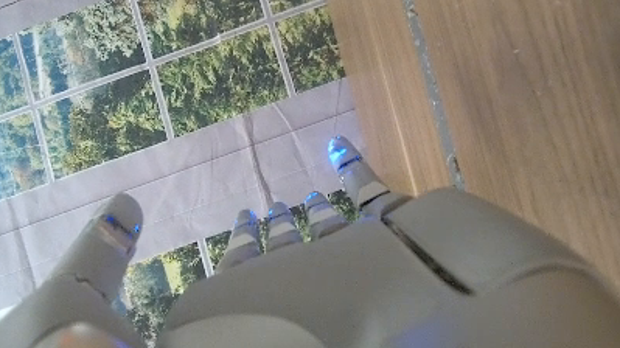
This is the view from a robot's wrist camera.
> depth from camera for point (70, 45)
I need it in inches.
19.7 inches
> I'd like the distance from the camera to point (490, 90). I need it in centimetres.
20.5 centimetres
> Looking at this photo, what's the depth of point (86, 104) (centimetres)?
50.0 centimetres
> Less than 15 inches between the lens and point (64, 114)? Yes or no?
No
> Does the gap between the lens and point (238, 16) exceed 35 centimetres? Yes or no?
Yes
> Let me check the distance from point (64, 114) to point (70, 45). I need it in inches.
3.9 inches
